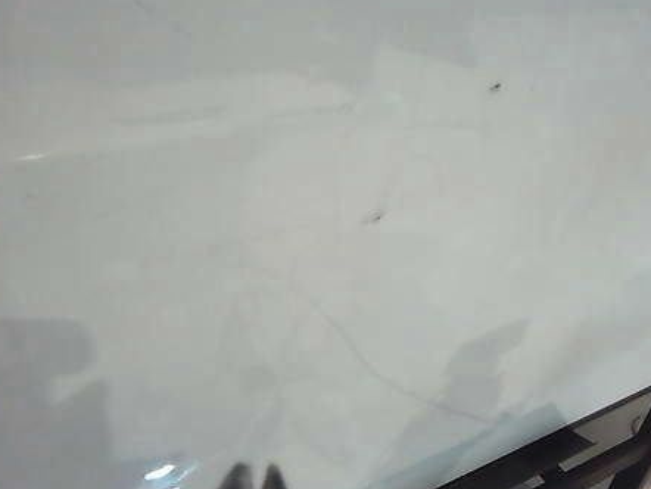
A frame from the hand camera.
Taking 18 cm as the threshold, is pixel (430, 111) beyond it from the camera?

yes

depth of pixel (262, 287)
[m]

0.401 m

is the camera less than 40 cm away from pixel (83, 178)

yes

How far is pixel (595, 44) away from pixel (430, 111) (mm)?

139 mm

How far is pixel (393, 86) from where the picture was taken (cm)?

37.5 cm

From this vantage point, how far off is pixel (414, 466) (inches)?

23.8 in

